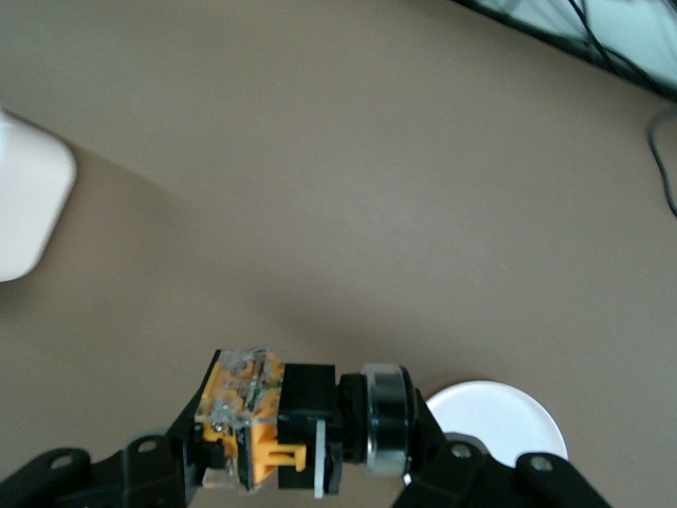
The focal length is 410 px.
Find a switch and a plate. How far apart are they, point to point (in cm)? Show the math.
Switch: at (285, 423), depth ≈ 11.4 cm
Plate: at (497, 417), depth ≈ 48.1 cm
Gap across the image ≈ 24.7 cm
Depth gap = 48.1 - 11.4 = 36.7 cm
Distance = √(gap across the image² + depth gap²) = √(24.7² + 36.7²) = 44.2 cm
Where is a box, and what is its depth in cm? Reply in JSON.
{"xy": [28, 206], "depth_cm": 45.1}
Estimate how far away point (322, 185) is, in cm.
50.9
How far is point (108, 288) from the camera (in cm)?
52.9
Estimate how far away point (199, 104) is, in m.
0.525
